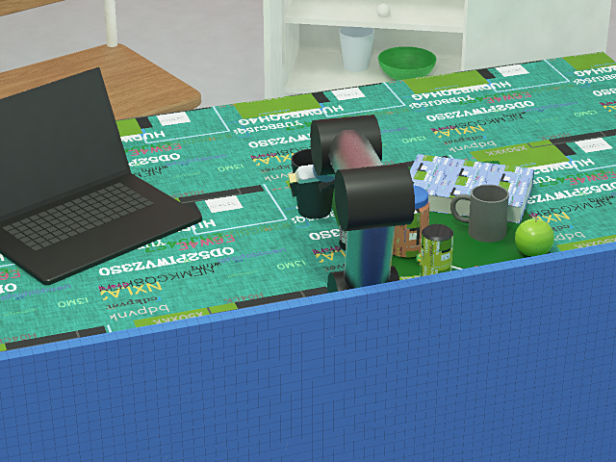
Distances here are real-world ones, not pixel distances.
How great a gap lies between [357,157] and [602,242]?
0.684 m

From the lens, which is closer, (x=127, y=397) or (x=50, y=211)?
(x=127, y=397)

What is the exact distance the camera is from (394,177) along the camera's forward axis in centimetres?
220.7

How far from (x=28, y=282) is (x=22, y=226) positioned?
17.7cm

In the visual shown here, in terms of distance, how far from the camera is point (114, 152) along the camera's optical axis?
2983mm

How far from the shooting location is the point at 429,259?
256.6cm

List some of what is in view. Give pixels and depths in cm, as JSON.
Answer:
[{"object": "book", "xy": [467, 177], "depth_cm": 293.6}, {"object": "mug", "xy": [485, 212], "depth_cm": 276.6}]

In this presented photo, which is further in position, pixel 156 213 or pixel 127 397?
pixel 156 213

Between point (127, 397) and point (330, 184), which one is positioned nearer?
point (127, 397)

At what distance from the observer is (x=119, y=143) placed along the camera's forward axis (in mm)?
2992

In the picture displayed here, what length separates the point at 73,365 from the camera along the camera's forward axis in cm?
209.6

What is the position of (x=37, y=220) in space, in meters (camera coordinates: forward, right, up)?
(2.839, -0.499, 0.019)

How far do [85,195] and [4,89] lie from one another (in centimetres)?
90.5

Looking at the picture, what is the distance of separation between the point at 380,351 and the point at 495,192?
656 mm

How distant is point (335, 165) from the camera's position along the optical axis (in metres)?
2.371

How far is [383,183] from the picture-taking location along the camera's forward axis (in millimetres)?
2200

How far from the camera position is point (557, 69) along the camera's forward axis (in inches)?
136.12

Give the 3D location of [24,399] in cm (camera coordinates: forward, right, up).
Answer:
(209.7, -38.6, -23.0)
